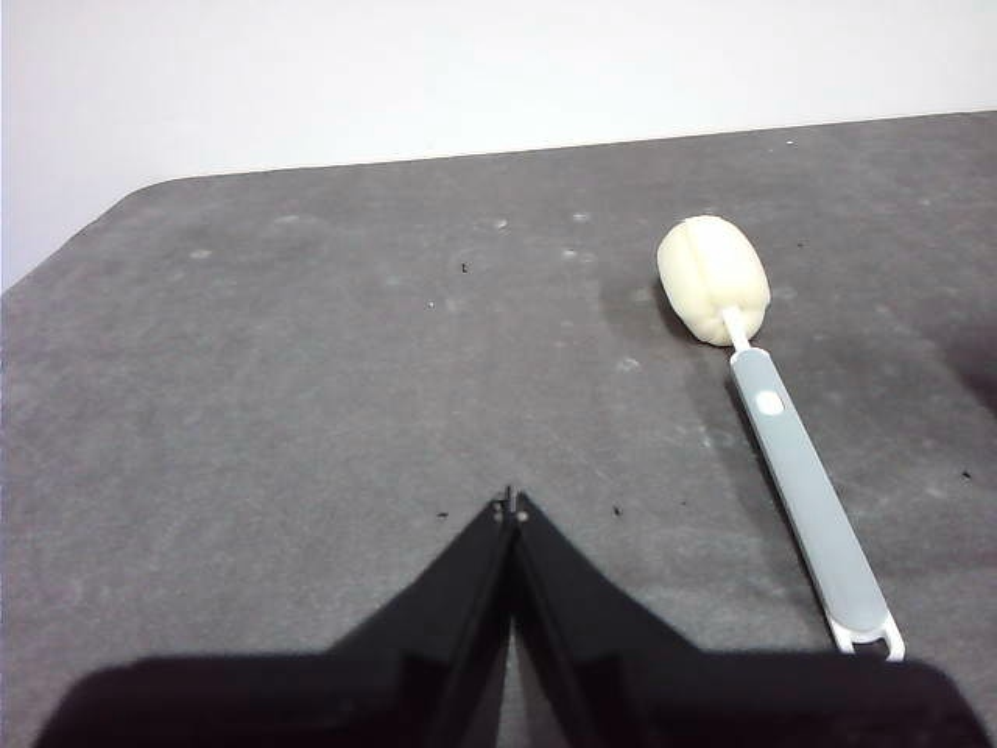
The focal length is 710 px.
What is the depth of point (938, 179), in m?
0.572
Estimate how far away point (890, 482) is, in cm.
29.3
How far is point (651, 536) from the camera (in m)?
0.276
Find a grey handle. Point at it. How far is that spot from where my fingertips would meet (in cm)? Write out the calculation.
Where the fingertips would meet: pixel (509, 518), depth ≈ 13.3 cm
Grey handle: pixel (852, 600), depth ≈ 23.3 cm
Forward = object depth − fingertip depth = 23.3 − 13.3 = 10.0 cm
Right of the fingertips ≈ 11.2 cm
Down from the fingertips ≈ 4.7 cm
Distance = √(forward² + right² + down²) = √(10.0² + 11.2² + 4.7²) = 15.7 cm
